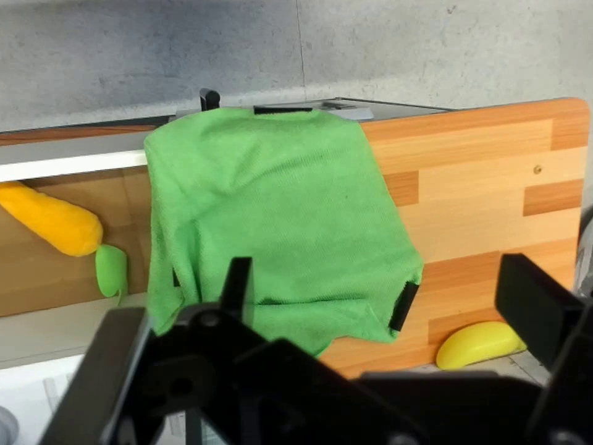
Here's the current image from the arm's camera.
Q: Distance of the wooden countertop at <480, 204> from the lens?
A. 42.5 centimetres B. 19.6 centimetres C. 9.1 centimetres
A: A
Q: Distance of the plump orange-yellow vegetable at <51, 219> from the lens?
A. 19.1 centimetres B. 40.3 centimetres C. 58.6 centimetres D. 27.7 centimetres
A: B
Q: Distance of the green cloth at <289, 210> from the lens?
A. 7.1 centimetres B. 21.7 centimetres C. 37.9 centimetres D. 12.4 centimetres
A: C
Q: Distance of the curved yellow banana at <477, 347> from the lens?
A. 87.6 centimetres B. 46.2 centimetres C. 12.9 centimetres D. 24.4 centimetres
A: B
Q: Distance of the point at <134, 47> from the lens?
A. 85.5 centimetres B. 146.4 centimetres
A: A
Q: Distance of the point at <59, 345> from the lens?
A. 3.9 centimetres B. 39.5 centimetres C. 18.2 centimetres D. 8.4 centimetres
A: B
